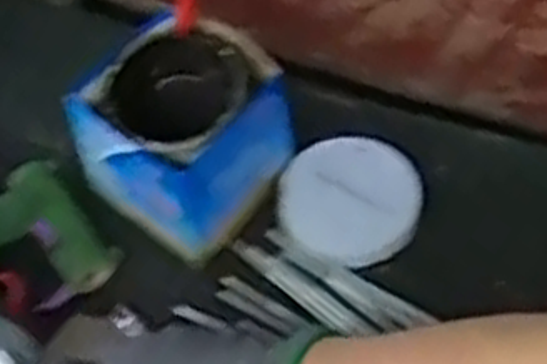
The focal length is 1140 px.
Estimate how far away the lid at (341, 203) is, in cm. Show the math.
Endpoints: (276, 203), (423, 203)
Actual span ≈ 9.3 cm
Span in the image = 423 − 276 = 147 px
Distance from the camera = focal length × actual span ÷ span in the image = 1140 × 9.3 ÷ 147 = 72.1 cm
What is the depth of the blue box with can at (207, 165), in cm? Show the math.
Endpoints: (262, 50), (109, 205)
Actual span ≈ 13.5 cm
Span in the image = √((262 − 109)² + (205 − 50)²) = 218 px
Distance from the camera = focal length × actual span ÷ span in the image = 1140 × 13.5 ÷ 218 = 70.6 cm
